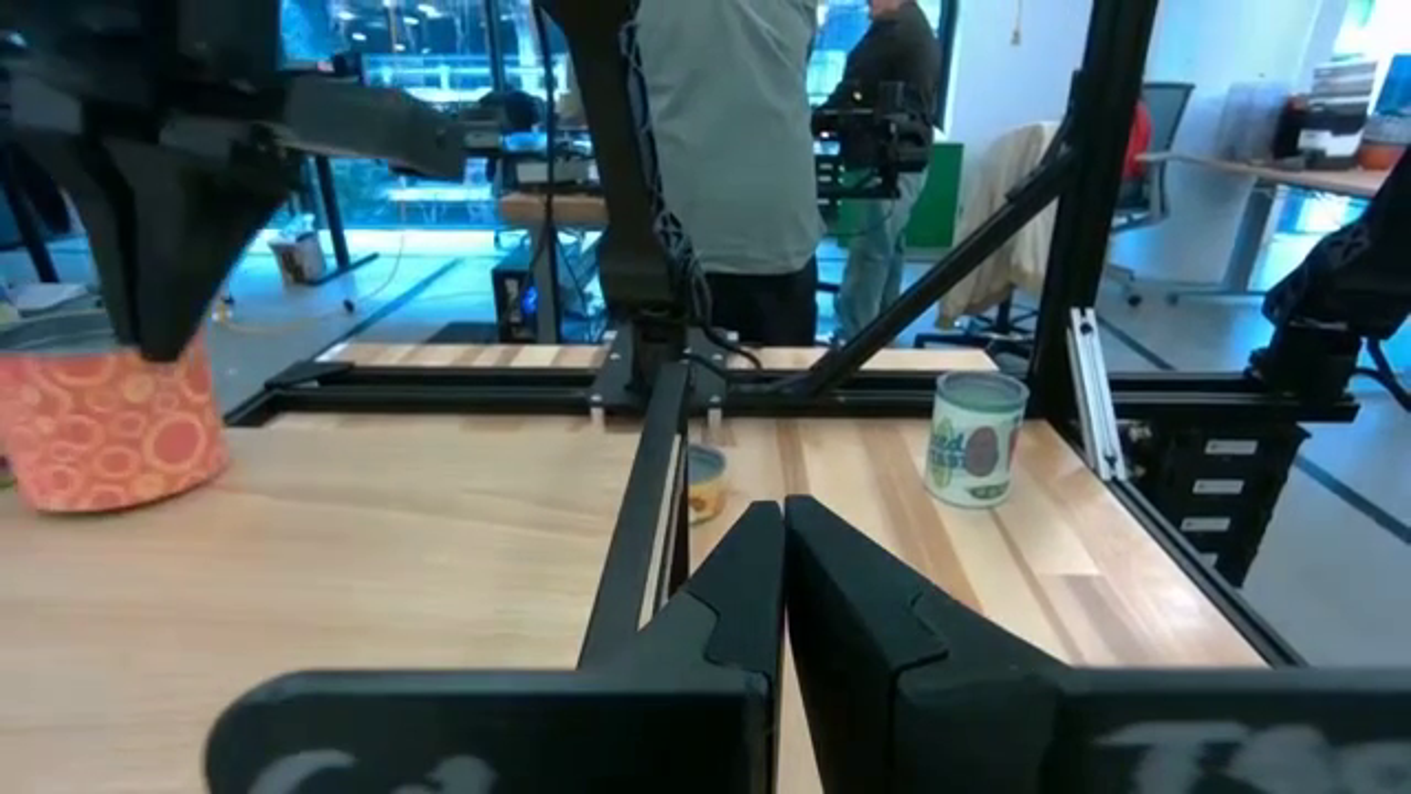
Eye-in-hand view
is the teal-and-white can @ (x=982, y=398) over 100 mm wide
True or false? False.
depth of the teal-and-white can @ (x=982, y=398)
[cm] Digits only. 51.6
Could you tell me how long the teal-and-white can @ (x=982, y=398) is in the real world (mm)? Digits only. 100
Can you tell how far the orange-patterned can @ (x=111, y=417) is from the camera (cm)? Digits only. 24.5
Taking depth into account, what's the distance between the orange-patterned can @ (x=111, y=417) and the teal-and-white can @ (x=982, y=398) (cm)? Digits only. 48.6
